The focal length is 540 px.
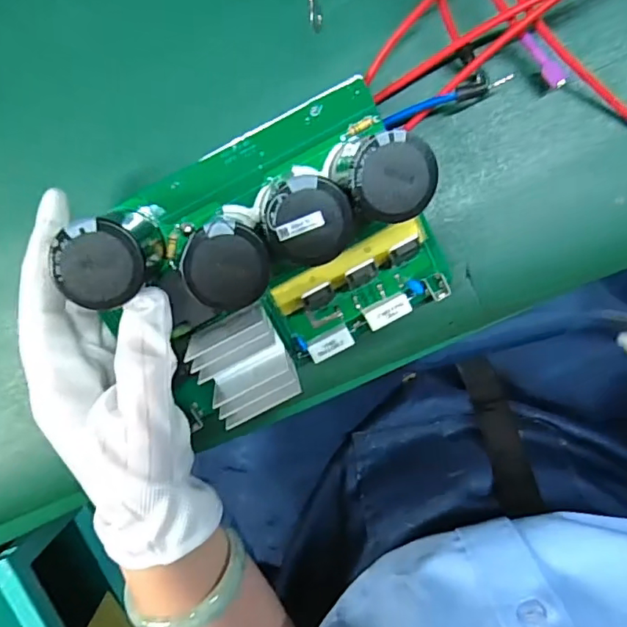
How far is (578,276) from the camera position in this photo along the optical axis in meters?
0.278

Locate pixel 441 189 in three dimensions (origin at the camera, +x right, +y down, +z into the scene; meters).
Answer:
(0.066, -0.063, 0.274)

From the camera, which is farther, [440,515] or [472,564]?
[440,515]

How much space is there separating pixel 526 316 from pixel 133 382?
0.252m

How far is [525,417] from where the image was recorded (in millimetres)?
385

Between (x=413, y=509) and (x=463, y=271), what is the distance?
0.175 meters

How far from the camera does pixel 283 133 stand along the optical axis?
9.80 inches

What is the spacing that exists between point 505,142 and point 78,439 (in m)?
0.245

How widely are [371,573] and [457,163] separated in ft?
0.790

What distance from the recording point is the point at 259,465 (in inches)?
16.24

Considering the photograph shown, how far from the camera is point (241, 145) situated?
247mm

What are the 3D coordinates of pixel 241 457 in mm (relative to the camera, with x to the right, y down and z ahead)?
(-55, 110, 412)

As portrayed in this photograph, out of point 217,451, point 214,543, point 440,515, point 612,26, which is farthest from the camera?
point 217,451

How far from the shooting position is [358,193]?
20.3 centimetres

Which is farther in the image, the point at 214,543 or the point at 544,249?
the point at 214,543

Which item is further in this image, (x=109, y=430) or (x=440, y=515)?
(x=440, y=515)

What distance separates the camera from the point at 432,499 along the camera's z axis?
1.174 feet

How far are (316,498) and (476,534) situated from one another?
0.483 feet

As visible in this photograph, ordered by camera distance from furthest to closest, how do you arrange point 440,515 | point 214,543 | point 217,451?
point 217,451
point 440,515
point 214,543

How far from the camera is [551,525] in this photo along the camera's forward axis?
0.925 feet

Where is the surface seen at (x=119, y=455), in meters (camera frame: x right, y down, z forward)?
(-0.083, 0.061, 0.229)

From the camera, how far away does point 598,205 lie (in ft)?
0.884

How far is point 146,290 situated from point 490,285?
0.170 m
